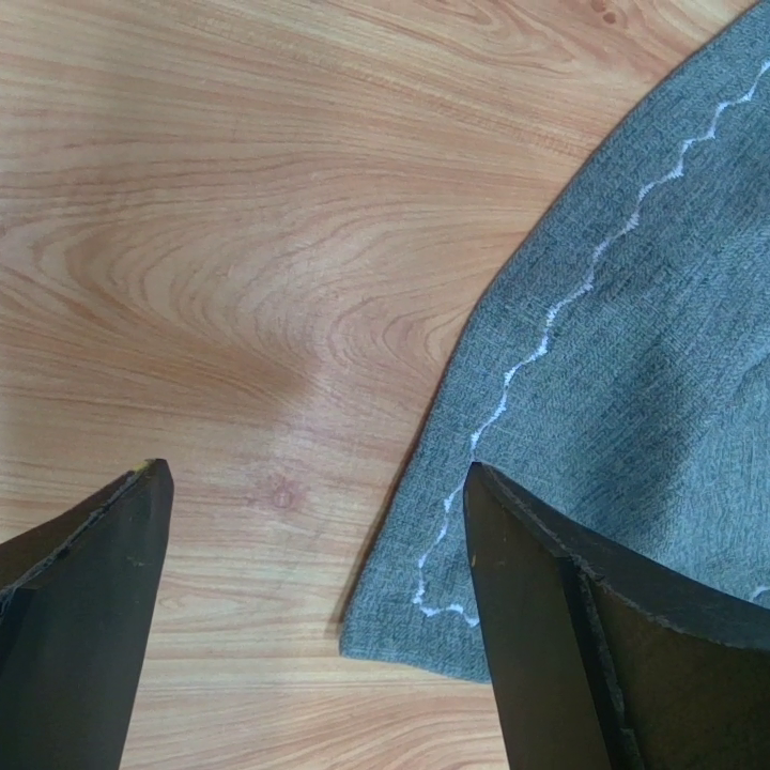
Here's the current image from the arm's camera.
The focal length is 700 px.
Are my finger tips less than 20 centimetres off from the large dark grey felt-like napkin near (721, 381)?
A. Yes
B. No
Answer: A
